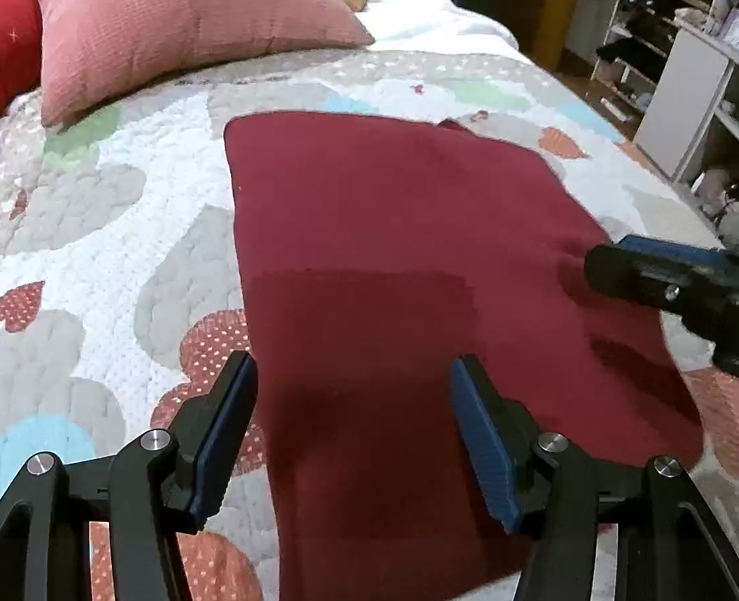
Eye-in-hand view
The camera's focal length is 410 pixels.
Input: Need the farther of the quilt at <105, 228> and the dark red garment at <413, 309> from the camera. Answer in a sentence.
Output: Measured from the camera, the farther of the quilt at <105, 228> and the dark red garment at <413, 309> is the quilt.
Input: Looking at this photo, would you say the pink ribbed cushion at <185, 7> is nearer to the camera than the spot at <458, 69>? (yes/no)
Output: Yes.
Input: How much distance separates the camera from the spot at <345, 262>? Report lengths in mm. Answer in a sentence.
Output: Measured from the camera, the spot at <345, 262> is 164 mm away.
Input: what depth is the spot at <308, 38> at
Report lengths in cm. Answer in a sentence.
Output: The estimated depth of the spot at <308, 38> from the camera is 41.7 cm.
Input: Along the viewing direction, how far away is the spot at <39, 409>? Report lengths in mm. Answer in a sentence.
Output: Relative to the camera, the spot at <39, 409> sits at a depth of 157 mm.
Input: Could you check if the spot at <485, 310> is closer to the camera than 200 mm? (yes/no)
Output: Yes.
